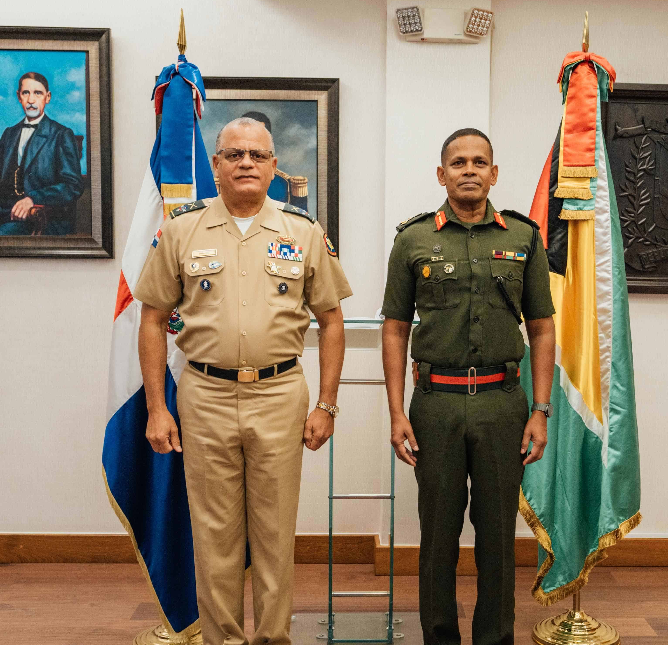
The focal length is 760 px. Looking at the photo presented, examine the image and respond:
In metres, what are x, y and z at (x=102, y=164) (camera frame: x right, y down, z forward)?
(-1.01, -0.69, 3.39)

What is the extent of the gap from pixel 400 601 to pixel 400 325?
135 cm

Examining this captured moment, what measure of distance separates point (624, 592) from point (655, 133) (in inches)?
78.7

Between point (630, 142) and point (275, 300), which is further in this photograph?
point (630, 142)

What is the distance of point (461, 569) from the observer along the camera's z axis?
11.1 feet

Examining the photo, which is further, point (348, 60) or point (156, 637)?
point (348, 60)

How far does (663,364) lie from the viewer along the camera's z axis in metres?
3.41

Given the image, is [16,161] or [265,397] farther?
[16,161]

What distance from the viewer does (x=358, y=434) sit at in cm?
348

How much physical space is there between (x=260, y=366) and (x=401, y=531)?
1509 mm

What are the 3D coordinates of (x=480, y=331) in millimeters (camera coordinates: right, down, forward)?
(426, 25, 2198)

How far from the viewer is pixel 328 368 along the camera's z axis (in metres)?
2.33

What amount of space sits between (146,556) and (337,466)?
107cm

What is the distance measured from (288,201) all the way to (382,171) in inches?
17.3

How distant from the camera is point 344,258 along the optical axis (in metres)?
3.44

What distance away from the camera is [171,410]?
2.61 m

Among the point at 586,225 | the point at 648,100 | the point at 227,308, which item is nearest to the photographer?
the point at 227,308

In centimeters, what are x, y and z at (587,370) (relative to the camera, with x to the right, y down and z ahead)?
(90, 17, 267)

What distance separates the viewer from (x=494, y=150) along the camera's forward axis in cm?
343

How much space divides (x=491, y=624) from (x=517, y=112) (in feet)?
7.13

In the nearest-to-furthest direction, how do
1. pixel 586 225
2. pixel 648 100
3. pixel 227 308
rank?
pixel 227 308, pixel 586 225, pixel 648 100

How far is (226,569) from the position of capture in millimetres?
2277

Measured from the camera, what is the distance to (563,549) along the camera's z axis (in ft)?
8.80
